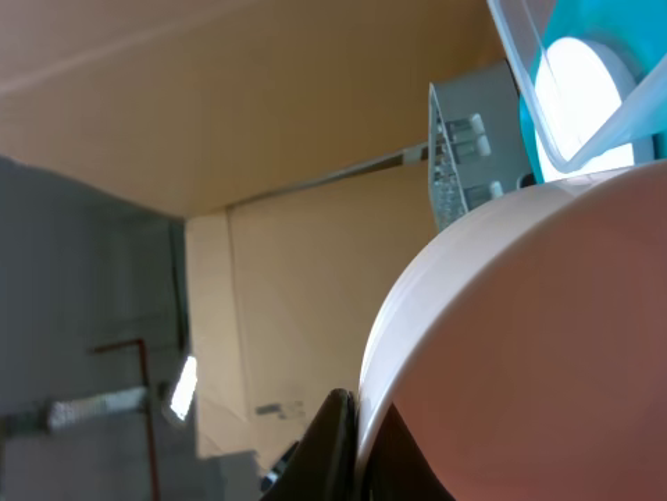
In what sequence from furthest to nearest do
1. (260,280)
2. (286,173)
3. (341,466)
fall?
1. (260,280)
2. (286,173)
3. (341,466)

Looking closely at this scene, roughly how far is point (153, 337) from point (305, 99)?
2343 mm

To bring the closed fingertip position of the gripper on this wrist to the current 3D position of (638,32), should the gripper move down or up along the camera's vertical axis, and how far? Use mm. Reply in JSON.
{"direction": "up", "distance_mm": 178}

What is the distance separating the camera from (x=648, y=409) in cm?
12.7

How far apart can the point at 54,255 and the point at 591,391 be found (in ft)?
9.294

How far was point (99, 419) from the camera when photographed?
7.980 feet

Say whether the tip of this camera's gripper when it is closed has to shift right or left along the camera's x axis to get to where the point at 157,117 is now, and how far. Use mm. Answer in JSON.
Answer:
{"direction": "left", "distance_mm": 241}

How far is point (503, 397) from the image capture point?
128 mm

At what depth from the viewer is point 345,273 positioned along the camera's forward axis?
41.25 inches

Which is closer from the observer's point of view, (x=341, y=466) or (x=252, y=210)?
(x=341, y=466)

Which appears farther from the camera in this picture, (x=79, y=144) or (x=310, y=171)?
(x=310, y=171)

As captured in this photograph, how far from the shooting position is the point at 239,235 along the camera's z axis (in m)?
1.050

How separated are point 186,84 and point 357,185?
21.83 inches

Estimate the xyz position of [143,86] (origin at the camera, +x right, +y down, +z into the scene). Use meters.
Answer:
(-0.231, -0.200, 0.561)

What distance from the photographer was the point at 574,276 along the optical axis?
4.54 inches

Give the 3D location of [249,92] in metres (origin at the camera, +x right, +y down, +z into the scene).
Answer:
(-0.113, -0.214, 0.617)

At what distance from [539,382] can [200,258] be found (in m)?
0.982

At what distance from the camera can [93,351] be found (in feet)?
8.173

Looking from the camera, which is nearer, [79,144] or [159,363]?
[79,144]

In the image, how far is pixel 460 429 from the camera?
0.125 m

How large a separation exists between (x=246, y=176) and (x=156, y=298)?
2132 mm

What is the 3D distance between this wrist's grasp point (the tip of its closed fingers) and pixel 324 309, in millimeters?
946

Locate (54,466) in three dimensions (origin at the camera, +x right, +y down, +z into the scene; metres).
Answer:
(-1.373, 1.067, 2.286)

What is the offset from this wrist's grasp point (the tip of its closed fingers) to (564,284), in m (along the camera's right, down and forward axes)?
(0.057, -0.025, 0.022)

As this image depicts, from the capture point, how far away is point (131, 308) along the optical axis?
8.653 ft

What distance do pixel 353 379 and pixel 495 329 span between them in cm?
93.1

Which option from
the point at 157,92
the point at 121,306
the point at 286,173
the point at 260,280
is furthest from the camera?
the point at 121,306
